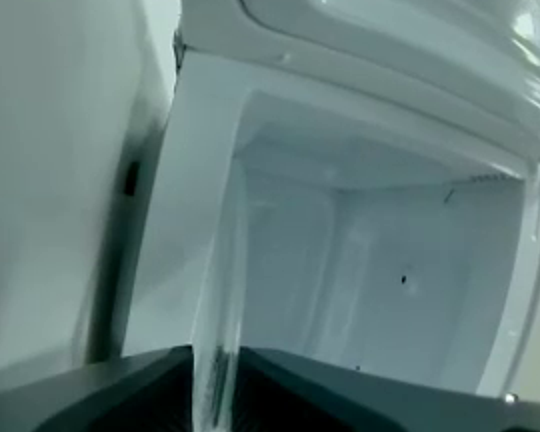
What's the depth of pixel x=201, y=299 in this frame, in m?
around 0.117 m
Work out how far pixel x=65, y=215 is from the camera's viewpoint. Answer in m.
around 0.080 m
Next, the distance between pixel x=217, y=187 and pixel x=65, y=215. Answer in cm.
around 5.7 cm
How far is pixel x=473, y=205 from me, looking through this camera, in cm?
around 19.8 cm
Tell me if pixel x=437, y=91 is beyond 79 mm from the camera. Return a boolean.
true
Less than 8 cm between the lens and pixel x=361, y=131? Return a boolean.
false
